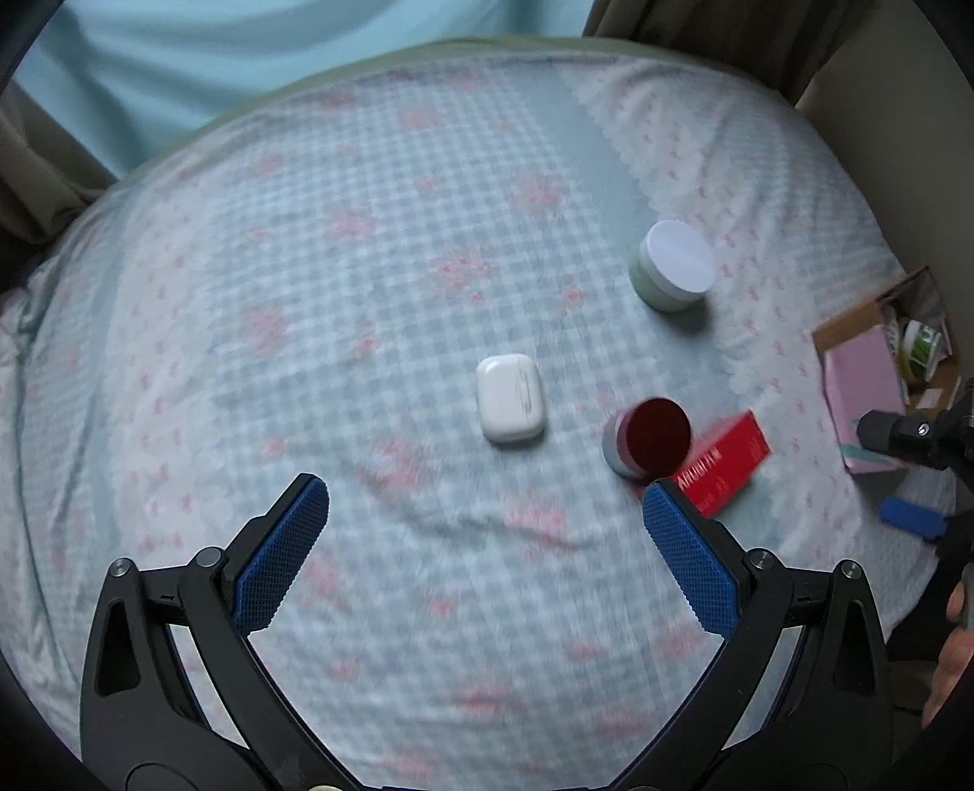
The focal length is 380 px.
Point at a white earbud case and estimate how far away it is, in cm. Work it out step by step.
Location: (511, 397)
Opposite edges: (504, 355), (515, 442)
Size in the image = √((515 - 504)² + (442 - 355)²) = 88 px
Actual size ≈ 5.9 cm
Depth = focal length · actual size / size in the image = 380 · 5.9 / 88 = 25.5 cm
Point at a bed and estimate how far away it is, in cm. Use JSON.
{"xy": [304, 291], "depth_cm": 27.7}
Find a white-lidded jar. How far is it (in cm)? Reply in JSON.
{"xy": [674, 264], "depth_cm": 25.7}
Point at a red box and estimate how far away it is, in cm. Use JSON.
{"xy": [727, 472], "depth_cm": 21.8}
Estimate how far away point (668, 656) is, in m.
0.21
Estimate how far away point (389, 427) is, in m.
0.25
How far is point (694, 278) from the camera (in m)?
0.26
